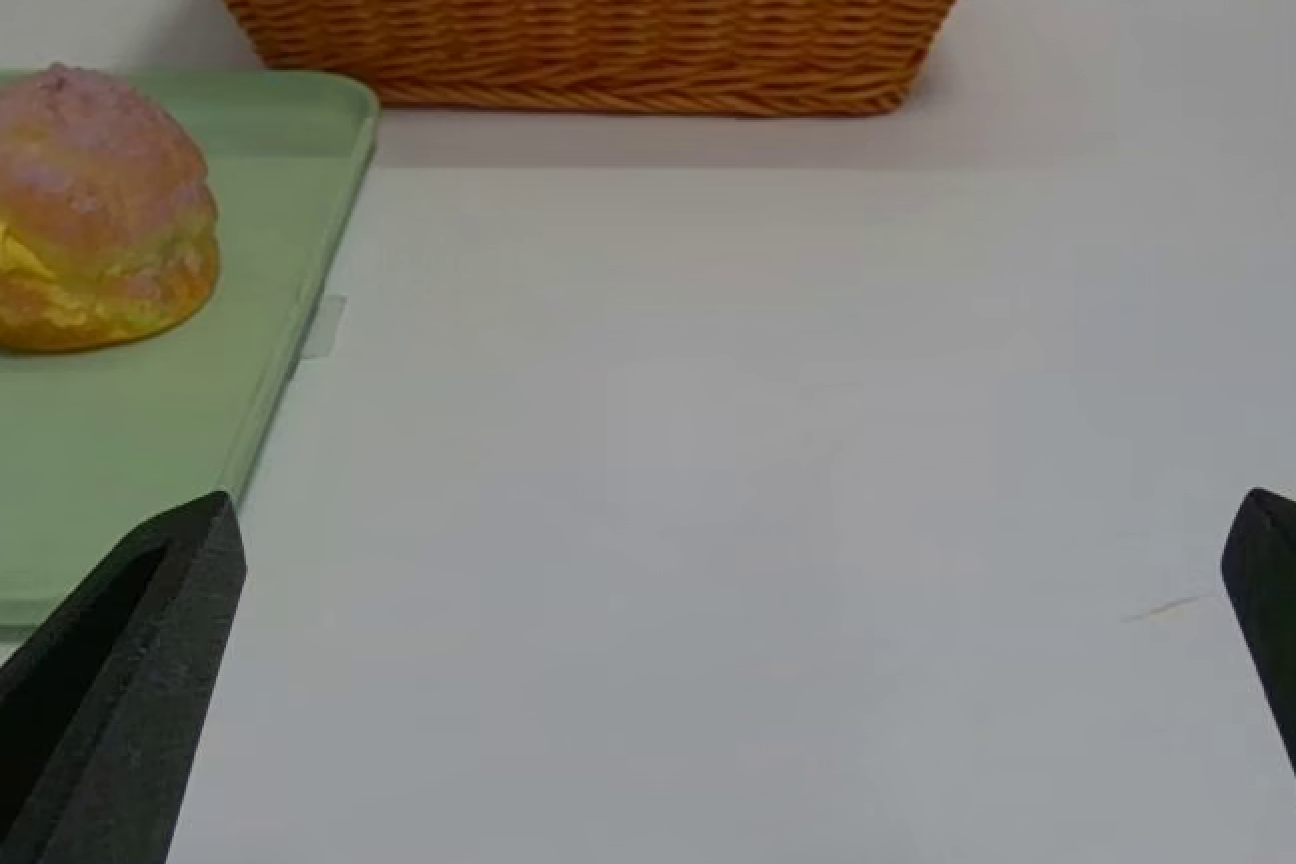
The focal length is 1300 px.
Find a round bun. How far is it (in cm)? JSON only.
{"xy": [60, 208], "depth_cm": 31.5}
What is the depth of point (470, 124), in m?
0.45
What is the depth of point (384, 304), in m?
0.36
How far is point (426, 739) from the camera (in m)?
0.24
